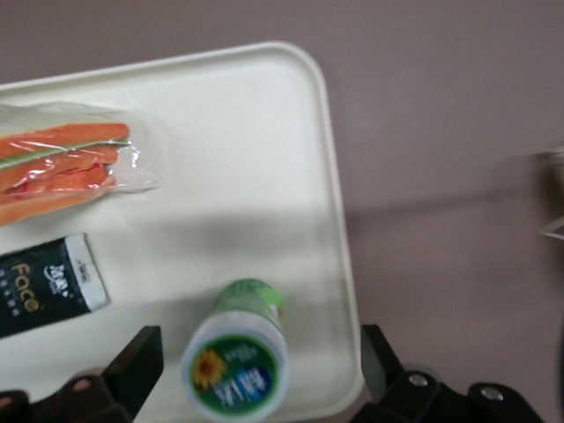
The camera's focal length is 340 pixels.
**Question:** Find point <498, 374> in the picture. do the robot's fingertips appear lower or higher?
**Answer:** higher

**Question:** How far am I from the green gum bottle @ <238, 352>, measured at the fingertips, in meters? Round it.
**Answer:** 0.02 meters

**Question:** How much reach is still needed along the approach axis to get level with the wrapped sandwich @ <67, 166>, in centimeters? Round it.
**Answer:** 5 centimeters

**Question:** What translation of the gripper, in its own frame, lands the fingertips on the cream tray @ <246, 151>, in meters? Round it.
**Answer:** 0.02 meters left, 0.08 meters up, 0.10 meters forward

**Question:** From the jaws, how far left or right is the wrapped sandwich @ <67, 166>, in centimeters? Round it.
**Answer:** 12 centimeters left

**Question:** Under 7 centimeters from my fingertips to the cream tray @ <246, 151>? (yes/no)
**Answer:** no

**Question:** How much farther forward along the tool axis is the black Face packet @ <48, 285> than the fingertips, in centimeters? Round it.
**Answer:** 6 centimeters

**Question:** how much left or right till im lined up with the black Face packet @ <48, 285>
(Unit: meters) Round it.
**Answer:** 0.14 meters left

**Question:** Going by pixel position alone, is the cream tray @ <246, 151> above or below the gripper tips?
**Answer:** above

